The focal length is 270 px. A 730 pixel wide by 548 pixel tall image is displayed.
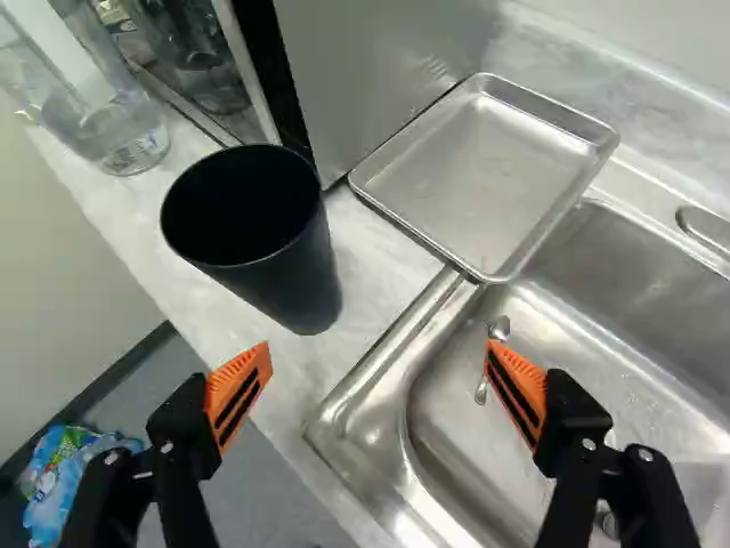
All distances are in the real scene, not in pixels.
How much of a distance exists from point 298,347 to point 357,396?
7.9cm

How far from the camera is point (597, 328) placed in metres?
0.471

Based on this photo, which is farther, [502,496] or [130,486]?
[502,496]

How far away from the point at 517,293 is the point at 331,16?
47.6 cm

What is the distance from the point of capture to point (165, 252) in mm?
336

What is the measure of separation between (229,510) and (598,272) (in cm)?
124.6

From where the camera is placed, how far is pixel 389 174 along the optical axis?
1.230ft

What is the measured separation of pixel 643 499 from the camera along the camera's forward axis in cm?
8.6

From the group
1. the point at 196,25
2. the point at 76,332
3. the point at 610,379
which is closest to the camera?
the point at 196,25

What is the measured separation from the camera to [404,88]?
12.86 inches

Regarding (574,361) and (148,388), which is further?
(148,388)

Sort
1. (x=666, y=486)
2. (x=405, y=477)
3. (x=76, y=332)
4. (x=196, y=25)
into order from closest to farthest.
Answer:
(x=666, y=486), (x=405, y=477), (x=196, y=25), (x=76, y=332)

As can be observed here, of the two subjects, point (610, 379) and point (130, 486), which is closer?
point (130, 486)

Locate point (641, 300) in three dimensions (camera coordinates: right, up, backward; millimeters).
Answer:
(397, -23, -400)

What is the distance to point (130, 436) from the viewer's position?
1.006m

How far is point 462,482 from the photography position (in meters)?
0.415

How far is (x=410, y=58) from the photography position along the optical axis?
0.988ft

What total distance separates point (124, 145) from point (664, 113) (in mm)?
714

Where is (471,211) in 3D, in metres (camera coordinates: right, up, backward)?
(0.123, 0.094, -0.349)

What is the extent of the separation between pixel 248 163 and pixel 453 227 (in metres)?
0.242

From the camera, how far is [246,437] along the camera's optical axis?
993 mm

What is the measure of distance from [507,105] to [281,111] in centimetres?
38.3

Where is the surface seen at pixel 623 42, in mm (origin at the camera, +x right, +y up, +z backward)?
(323, 317, -337)
